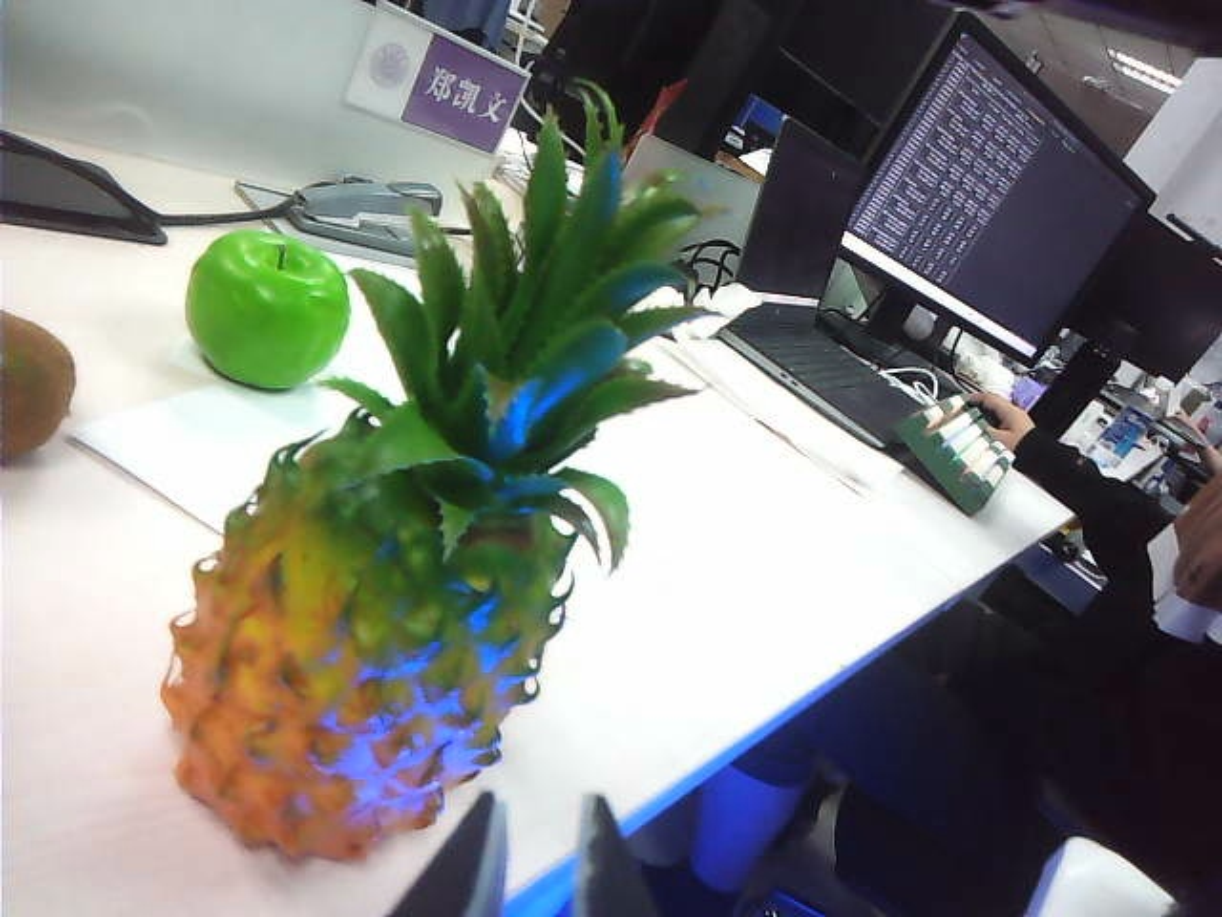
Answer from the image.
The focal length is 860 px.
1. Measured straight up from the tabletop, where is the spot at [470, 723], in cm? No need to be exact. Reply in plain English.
Its height is 7 centimetres.
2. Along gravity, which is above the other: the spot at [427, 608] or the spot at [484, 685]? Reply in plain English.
It's the spot at [427, 608].
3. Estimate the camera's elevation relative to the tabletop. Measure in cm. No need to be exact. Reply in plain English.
It's 24 centimetres up.
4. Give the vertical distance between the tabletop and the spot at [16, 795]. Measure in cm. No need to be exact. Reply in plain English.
It's 0 centimetres up.
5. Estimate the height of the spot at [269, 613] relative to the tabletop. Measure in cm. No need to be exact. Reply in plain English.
Its height is 8 centimetres.
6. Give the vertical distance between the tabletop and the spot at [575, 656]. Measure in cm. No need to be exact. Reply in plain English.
Its height is 0 centimetres.
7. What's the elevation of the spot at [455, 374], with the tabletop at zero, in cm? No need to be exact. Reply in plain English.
Its height is 16 centimetres.
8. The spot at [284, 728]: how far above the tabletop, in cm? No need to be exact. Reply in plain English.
It's 6 centimetres up.
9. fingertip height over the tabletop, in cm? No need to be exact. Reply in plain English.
I'd estimate 17 centimetres.
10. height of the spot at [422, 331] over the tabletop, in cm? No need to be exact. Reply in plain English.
It's 16 centimetres up.
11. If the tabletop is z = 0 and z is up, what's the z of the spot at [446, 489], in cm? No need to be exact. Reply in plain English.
Its height is 13 centimetres.
